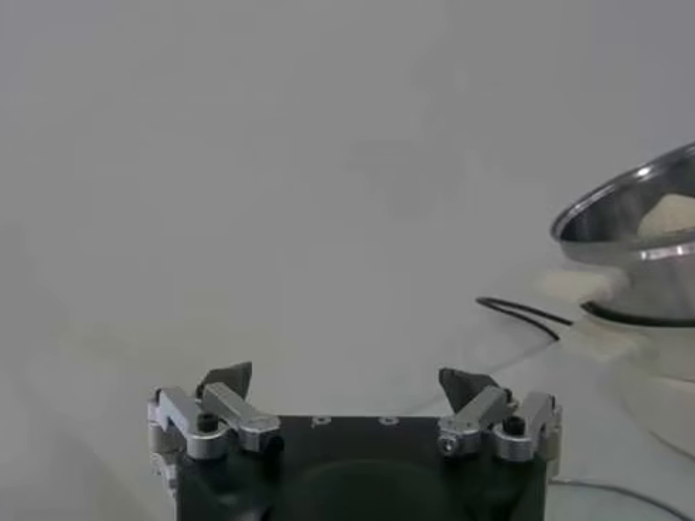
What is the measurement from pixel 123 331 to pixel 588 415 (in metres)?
0.60

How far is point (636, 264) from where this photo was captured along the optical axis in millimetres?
368

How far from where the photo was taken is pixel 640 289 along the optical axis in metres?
0.38

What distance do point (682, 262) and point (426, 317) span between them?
0.39m

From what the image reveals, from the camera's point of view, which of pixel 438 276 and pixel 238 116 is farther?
pixel 438 276

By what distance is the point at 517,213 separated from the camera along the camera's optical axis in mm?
701

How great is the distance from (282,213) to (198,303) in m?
0.17

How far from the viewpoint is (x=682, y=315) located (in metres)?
0.36

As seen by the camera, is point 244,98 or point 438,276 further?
point 438,276

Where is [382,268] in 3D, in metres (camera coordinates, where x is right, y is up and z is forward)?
(0.050, -0.011, 0.679)

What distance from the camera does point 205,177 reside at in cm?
63.5

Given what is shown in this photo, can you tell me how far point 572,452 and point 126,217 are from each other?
61.3cm

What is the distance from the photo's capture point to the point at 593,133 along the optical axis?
0.70 m

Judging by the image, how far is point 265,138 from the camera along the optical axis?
642 millimetres

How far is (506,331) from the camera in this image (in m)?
0.72

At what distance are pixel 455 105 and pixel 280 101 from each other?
0.810ft

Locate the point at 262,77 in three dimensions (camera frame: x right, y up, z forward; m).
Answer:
(-0.118, 0.253, 0.636)

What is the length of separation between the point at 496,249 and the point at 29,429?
2.362 feet

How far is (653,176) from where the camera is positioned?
0.55m

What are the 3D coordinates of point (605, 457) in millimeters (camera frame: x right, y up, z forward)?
(255, -196, 472)

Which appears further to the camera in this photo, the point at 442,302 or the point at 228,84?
the point at 442,302
